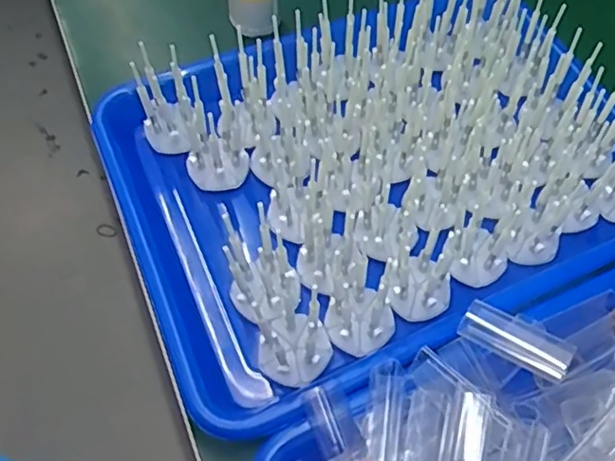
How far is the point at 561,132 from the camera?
39.1 cm

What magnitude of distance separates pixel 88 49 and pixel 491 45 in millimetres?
308

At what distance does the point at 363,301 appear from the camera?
1.157 ft

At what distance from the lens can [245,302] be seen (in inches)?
13.72

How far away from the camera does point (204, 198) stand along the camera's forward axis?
0.406 meters

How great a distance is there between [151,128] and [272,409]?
204mm

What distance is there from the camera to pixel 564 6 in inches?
15.27

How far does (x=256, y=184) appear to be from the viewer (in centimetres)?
41.1

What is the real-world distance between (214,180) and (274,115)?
0.213 feet

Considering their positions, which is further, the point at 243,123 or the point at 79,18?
the point at 79,18

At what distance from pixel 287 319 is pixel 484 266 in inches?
4.76

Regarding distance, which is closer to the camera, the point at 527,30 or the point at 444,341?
the point at 444,341

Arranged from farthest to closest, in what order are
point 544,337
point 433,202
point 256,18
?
point 256,18 → point 433,202 → point 544,337

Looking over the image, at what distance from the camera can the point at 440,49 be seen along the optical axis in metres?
0.439

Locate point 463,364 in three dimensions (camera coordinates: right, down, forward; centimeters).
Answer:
(8.2, 7.0, 31.8)

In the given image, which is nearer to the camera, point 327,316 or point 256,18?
point 327,316

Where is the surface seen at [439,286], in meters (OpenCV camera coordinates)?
(0.077, 0.033, 0.354)

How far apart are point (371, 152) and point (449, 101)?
0.078 metres

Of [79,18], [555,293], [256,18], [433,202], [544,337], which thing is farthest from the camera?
[79,18]

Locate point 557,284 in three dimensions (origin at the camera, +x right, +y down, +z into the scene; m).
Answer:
(0.143, 0.031, 0.342)

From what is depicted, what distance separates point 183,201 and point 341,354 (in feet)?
0.477

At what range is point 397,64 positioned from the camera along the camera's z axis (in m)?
0.423

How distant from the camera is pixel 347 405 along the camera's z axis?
1.026 ft
